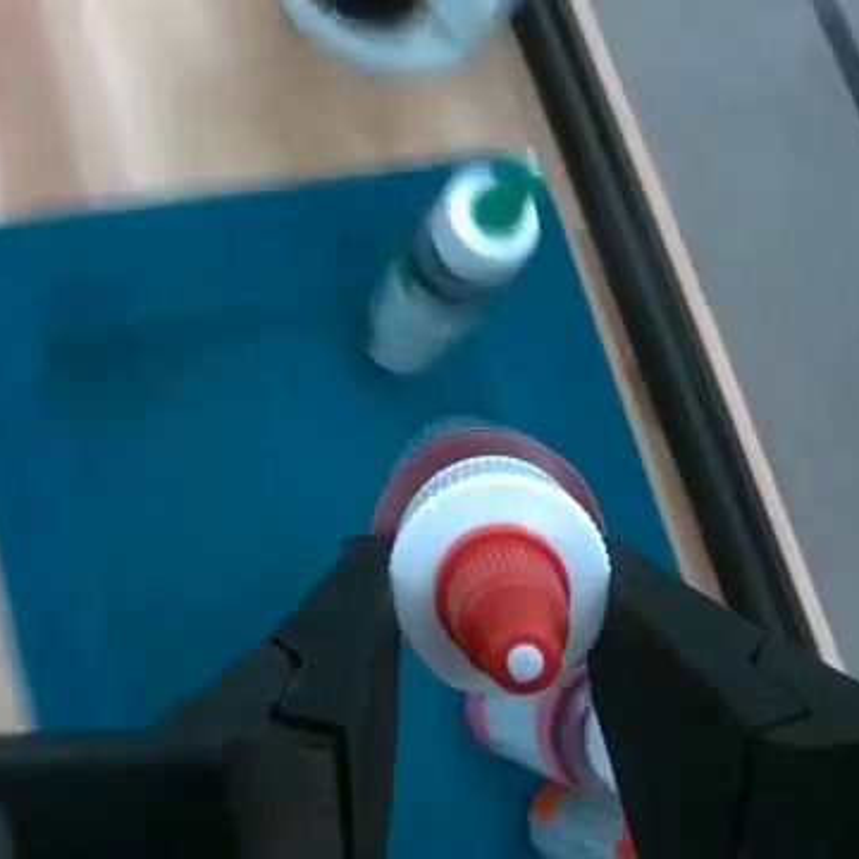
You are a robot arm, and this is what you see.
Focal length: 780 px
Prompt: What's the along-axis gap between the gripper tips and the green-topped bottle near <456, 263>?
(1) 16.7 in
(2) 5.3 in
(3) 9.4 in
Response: 2

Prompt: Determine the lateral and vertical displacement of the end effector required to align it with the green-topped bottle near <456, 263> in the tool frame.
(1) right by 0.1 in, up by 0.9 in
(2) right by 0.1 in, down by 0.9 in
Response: 1

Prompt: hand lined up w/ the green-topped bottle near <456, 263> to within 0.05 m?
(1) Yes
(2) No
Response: 1

